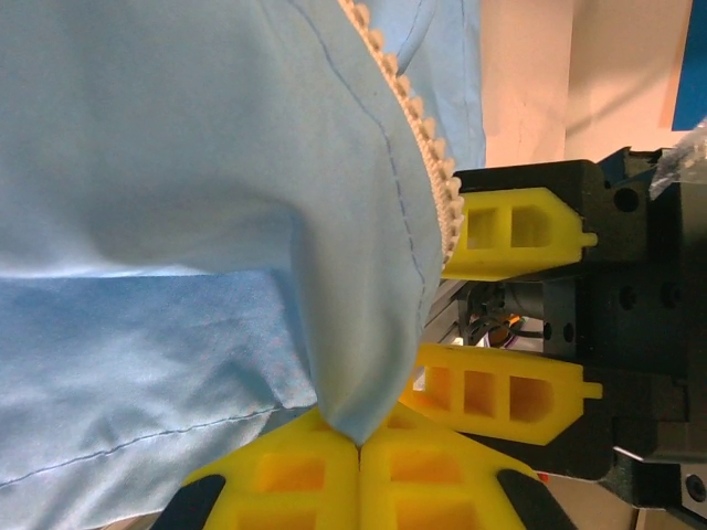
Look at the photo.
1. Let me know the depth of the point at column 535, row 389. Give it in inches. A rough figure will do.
4 in
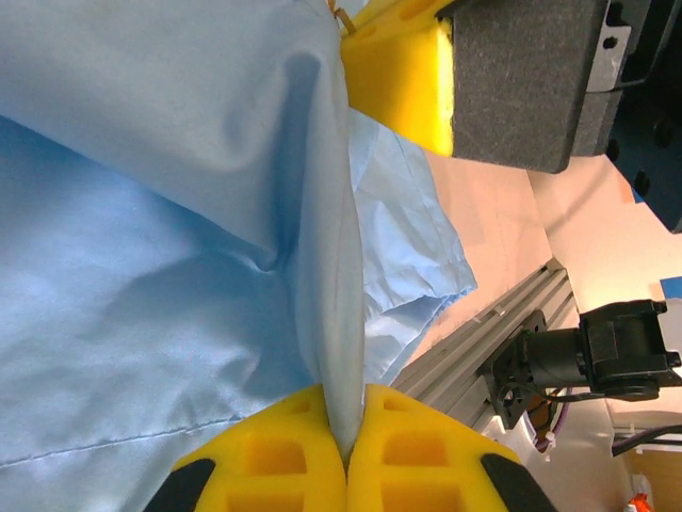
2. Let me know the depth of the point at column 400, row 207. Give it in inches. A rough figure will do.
12 in
